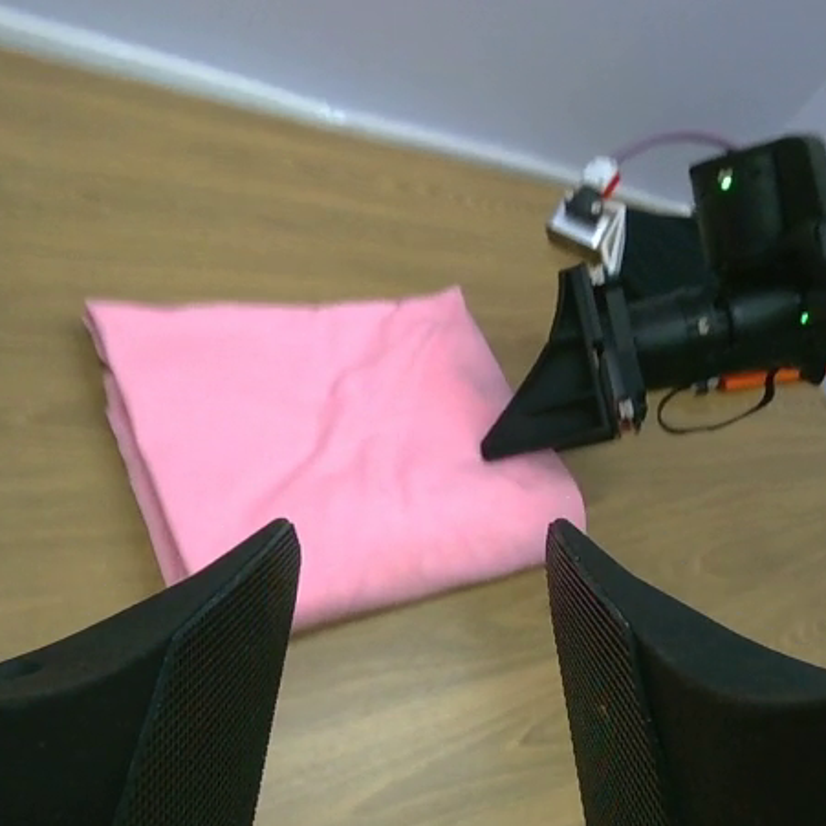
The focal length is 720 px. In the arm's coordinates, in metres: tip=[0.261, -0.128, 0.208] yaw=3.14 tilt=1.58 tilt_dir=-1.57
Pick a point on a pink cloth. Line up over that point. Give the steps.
Pink cloth: pixel (336, 420)
Spot straight below the gripper: (196, 777)
Error right in the picture ~ 0.039 m
Error up in the picture ~ 0.208 m
Picture right, in the arm's axes = (cos(yaw), sin(yaw)) = (cos(3.14), sin(3.14)) = (-1.000, 0.002)
Picture up, in the arm's axes = (-sin(yaw), cos(yaw)) = (-0.002, -1.000)
Move = error right * picture right + error up * picture up = 0.039 * (-1.000, 0.002) + 0.208 * (-0.002, -1.000) = (-0.039, -0.208) m
New position = tip + move = (0.261, -0.128) + (-0.039, -0.208) = (0.222, -0.336) m
Length of the move = sqrt((-0.039)**2 + (-0.208)**2) = 0.212 m
Lined up before the move (within 0.02 m)? 0.212 >= 0.02, so no
